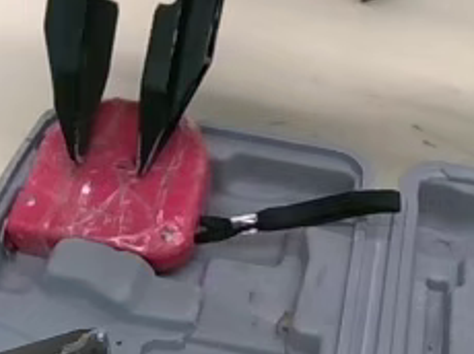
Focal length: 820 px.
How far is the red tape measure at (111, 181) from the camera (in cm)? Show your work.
True span ≈ 5.7 cm
Edges: (31, 170), (204, 194)
Span in the image = √((204 - 31)² + (194 - 170)²) = 175 px
Distance = focal length × true span / span in the image = 820 × 5.7 / 175 = 26.7 cm
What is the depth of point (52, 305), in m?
0.247
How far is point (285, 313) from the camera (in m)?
0.255
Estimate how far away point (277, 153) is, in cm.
28.9
